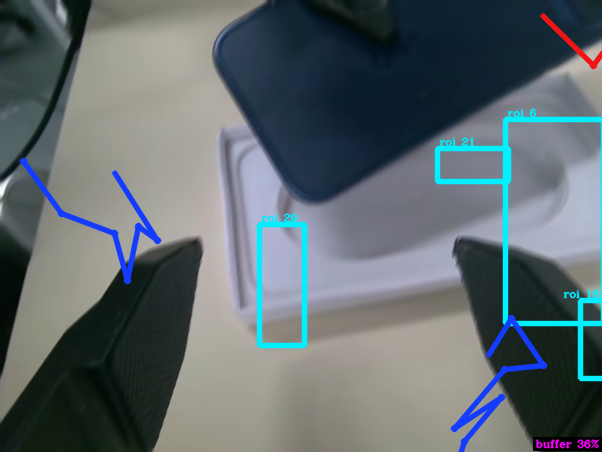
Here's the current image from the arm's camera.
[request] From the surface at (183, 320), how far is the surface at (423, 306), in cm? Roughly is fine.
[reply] Around 10 cm
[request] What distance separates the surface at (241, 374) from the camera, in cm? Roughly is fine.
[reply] Around 14 cm
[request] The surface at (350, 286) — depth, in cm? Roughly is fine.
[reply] Around 15 cm
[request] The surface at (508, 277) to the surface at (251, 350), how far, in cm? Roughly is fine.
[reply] Around 10 cm
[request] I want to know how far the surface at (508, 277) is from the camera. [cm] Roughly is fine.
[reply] Around 8 cm
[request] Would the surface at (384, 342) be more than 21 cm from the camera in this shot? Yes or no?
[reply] No
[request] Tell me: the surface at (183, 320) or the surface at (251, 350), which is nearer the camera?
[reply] The surface at (183, 320)
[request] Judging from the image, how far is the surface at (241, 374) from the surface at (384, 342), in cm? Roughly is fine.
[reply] Around 6 cm
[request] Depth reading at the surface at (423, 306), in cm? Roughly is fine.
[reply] Around 15 cm
